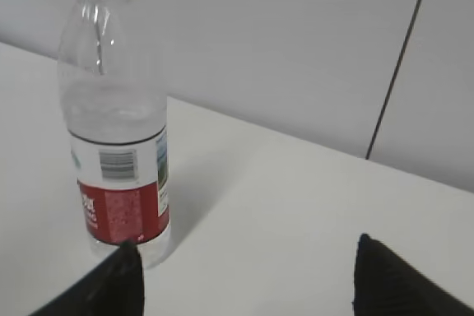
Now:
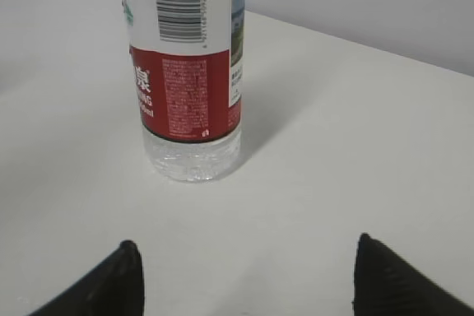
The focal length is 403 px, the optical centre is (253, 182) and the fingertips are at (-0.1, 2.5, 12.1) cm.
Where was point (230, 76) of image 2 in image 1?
[159, 196]
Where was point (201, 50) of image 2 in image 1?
[134, 185]
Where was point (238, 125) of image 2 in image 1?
[168, 224]
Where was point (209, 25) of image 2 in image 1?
[140, 169]
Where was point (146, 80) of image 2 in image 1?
[92, 204]
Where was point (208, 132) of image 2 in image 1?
[143, 236]
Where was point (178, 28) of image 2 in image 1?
[117, 173]
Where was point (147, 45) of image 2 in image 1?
[92, 183]
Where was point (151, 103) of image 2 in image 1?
[95, 219]
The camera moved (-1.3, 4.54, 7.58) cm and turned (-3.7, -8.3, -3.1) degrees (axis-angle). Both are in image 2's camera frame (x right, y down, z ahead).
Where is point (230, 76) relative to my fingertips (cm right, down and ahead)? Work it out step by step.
In image 1: (159, 196)
Lens distortion: small
Corrected for the turn = (159, 196) rotated by (3.7, 8.3, 3.1) degrees = (219, 166)
Shift in y = 166 − 76 = 90 px
Pixels from centre = 166 − 182 = -16 px
Depth = (focal length × move down − pixels from centre × move ahead) ÷ shift = (403 × 4.54 − (-16) × 7.58) ÷ 90 = (1829.62 − (-121.28)) ÷ 90 = 1950.9 ÷ 90 = 21.7 cm
Right of the camera = (x − centre x) × depth ÷ focal length = (230 − 253) × 21.7 ÷ 403 = -1.2 cm
Down from the camera = (y − centre y) × depth ÷ focal length = (76 − 182) × 21.7 ÷ 403 = -5.7 cm
Offset = (right, down, depth) − fingertips = (-1.2, -5.7, 21.7) − (-0.1, 2.5, 12.1) = (-1.1, -8.2, 9.6) cm
Would the fingertips close on that exact spot? no
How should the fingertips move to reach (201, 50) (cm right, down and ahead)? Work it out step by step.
In image 1: (134, 185)
Lens distortion: small
Corrected for the turn = (134, 185) rotated by (3.7, 8.3, 3.1) degrees = (196, 155)
Shift in y = 155 − 50 = 105 px
Pixels from centre = 155 − 182 = -27 px
Depth = (focal length × move down − pixels from centre × move ahead) ÷ shift = (403 × 4.54 − (-27) × 7.58) ÷ 105 = (1829.62 − (-204.66)) ÷ 105 = 2034.28 ÷ 105 = 19.4 cm
Right of the camera = (x − centre x) × depth ÷ focal length = (201 − 253) × 19.4 ÷ 403 = -2.5 cm
Down from the camera = (y − centre y) × depth ÷ focal length = (50 − 182) × 19.4 ÷ 403 = -6.4 cm
Offset = (right, down, depth) − fingertips = (-2.5, -6.4, 19.4) − (-0.1, 2.5, 12.1) = (-2.4, -8.9, 7.3) cm
Would the fingertips close on that exact spot? no
